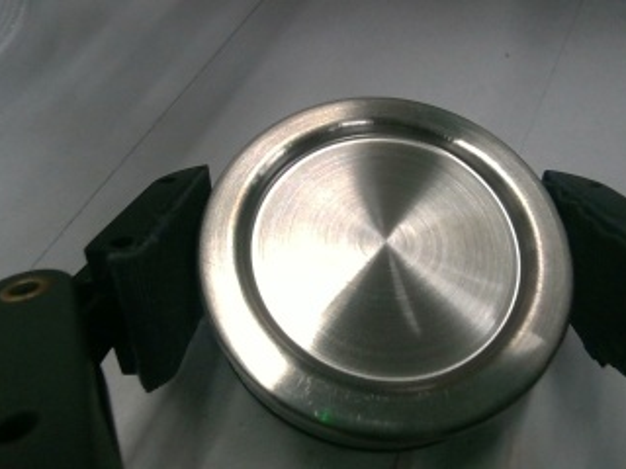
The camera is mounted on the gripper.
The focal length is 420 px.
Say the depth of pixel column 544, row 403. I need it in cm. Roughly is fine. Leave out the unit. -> 9
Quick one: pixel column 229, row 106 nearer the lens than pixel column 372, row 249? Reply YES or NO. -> NO
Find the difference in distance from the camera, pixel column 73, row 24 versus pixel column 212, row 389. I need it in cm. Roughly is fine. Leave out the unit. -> 4
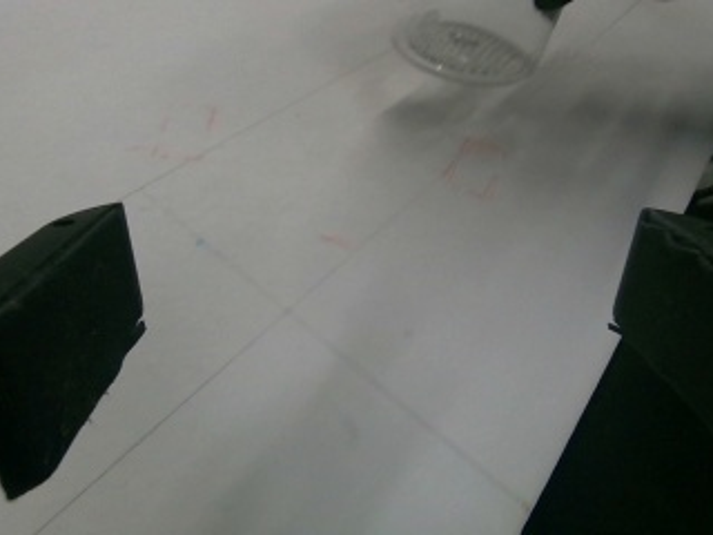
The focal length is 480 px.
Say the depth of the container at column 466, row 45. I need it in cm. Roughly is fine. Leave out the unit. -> 34
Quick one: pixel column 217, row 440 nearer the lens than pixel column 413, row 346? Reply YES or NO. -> YES
